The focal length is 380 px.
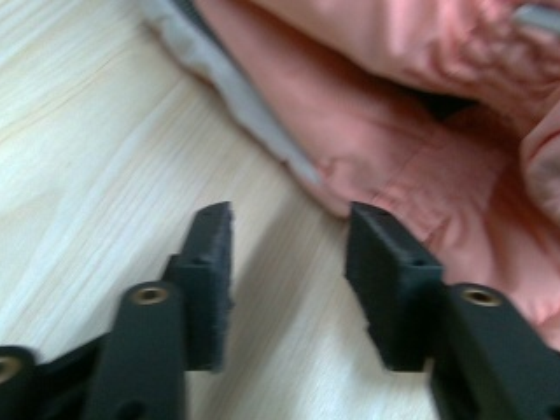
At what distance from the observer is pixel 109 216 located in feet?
0.423

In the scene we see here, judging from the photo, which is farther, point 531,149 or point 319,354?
point 319,354

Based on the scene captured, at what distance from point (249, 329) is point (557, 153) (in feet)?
0.313

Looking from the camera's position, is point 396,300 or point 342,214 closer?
point 396,300

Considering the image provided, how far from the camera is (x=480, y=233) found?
0.380 ft

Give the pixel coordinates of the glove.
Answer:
[448,132]

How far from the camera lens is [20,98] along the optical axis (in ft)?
0.458

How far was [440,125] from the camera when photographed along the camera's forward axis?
147 mm

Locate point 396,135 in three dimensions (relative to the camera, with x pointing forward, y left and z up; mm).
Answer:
(138, -41, 26)

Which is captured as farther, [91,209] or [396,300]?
[91,209]

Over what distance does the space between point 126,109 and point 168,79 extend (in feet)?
0.076

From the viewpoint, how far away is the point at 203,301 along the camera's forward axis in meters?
0.073

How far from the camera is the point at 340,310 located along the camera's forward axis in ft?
0.440

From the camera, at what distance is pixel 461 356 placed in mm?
62

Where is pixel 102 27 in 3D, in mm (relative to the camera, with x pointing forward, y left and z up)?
(163, 79, 81)

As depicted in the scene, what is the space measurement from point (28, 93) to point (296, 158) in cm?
10.7

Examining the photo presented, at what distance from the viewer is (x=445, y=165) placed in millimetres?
131

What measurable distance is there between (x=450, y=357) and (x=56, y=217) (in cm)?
12.2
